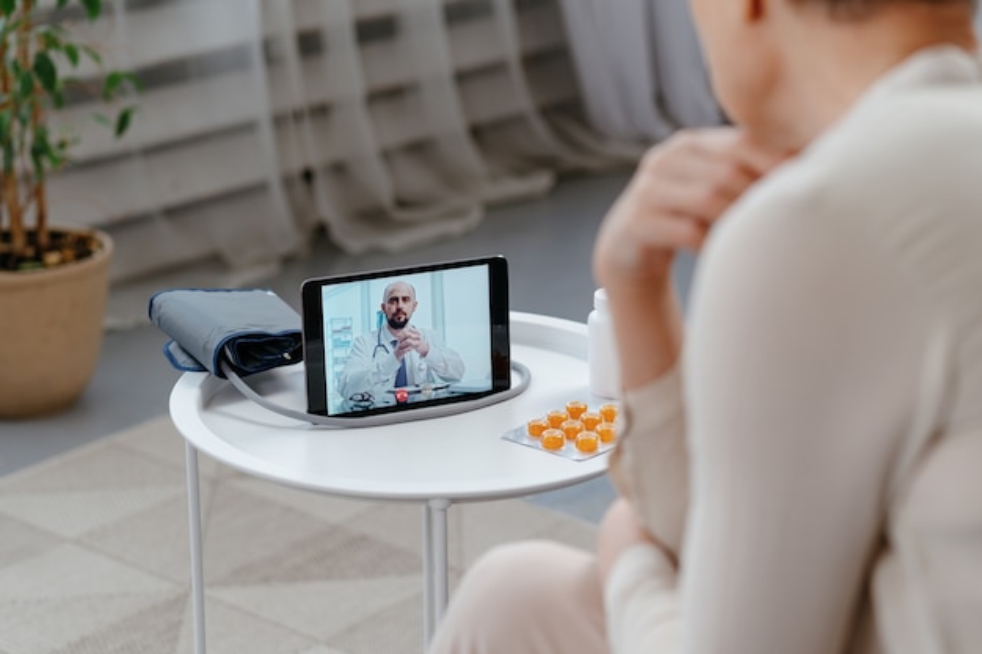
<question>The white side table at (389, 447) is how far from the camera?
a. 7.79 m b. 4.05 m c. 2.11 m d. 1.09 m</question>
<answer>c. 2.11 m</answer>
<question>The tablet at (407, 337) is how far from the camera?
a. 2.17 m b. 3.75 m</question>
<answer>a. 2.17 m</answer>
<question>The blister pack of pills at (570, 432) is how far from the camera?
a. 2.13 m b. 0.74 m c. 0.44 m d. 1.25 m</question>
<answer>a. 2.13 m</answer>
